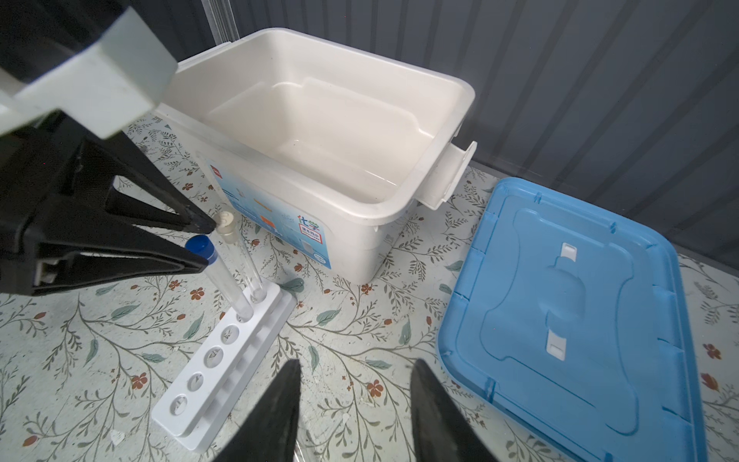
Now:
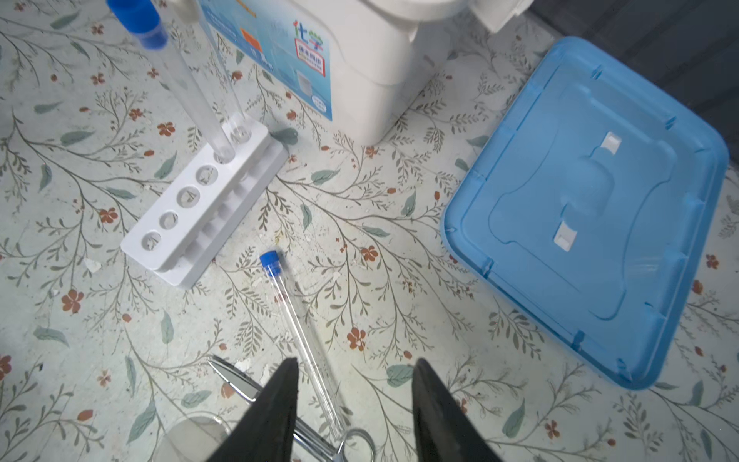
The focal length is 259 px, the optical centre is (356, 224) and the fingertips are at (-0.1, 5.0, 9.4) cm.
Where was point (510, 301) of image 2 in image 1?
[523, 426]
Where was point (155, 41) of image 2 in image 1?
[209, 260]
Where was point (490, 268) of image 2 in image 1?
[493, 389]
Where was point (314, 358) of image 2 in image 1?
out of view
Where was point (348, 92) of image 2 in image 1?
[340, 253]
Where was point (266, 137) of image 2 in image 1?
[279, 294]
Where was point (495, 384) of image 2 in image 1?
out of view
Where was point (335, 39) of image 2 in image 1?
[327, 226]
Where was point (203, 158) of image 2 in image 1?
[228, 320]
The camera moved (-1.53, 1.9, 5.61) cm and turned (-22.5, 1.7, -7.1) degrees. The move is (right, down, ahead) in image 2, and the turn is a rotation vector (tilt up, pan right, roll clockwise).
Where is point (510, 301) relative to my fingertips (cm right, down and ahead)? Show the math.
Match in image 1: (523, 426)
Lens distortion: small, but non-square pixels can throw off triangulation
Estimated depth ~ 24.4 cm
Right of the camera ~ 14.6 cm
Down from the camera ~ 6.8 cm
From the fingertips = (right, down, depth) - fingertips = (14.6, 6.8, 24.4) - (-0.1, 5.0, 9.4) = (14.7, 1.8, 15.0) cm
Is that point where the fingertips would close? no
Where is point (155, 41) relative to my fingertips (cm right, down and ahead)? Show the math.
Match in image 1: (209, 260)
Lens distortion: small, but non-square pixels can throw off triangulation
Estimated depth ~ 11.9 cm
Right of the camera ~ -9.2 cm
Down from the camera ~ -7.9 cm
From the fingertips = (right, down, depth) - fingertips = (-9.2, -7.9, 11.9) - (-0.1, 5.0, 9.4) = (-9.1, -12.9, 2.5) cm
Is that point where the fingertips would close? no
